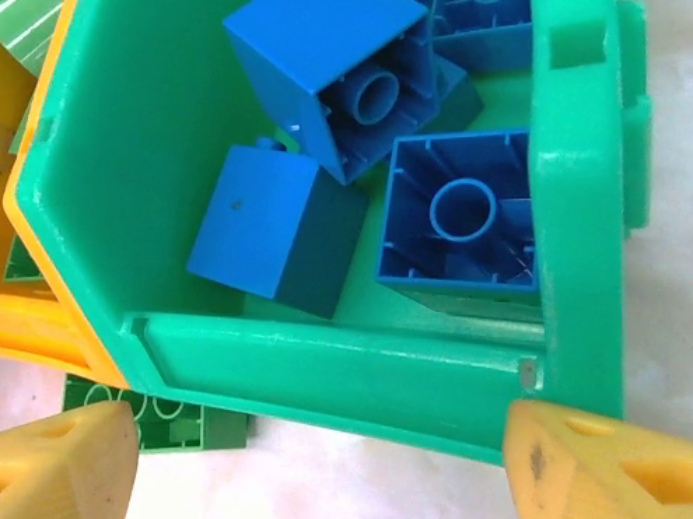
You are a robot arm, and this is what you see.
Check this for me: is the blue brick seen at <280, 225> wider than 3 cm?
yes
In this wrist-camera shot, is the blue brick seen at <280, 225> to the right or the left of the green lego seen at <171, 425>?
right
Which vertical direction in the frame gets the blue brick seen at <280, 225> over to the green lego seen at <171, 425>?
down
